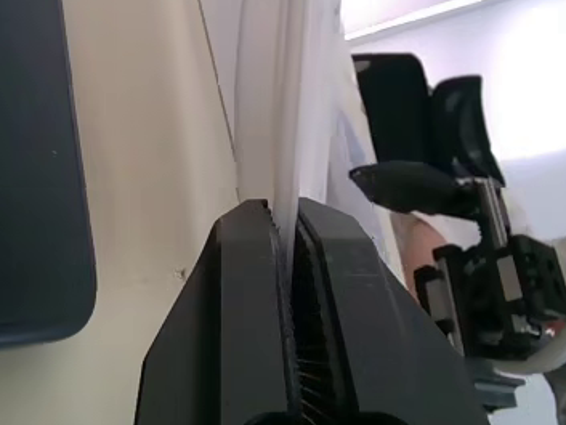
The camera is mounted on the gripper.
Question: Which is further off, pixel column 178, row 361 or pixel column 48, row 56?
Answer: pixel column 48, row 56

Question: For pixel column 339, row 284 and pixel column 263, row 113, which is farther from the camera?
Answer: pixel column 263, row 113

Question: Camera-to-pixel column 252, row 186 range?
Answer: around 3.8 in

Question: I want to know how far pixel column 190, row 13 is from the camera.
Answer: around 9.1 in

Question: how far away is pixel column 39, row 53 from the camera in this shot
Answer: around 4.6 in

Question: Find the real distance, not the image one, between pixel column 252, row 186 and pixel column 48, row 56.
Answer: around 2.2 in

Question: Determine the distance from pixel column 339, row 284 to pixel column 178, row 361.
Answer: around 0.8 in

Question: Measure the straight-line distance from pixel column 190, row 13 to pixel column 39, row 53.
Answer: around 4.8 in

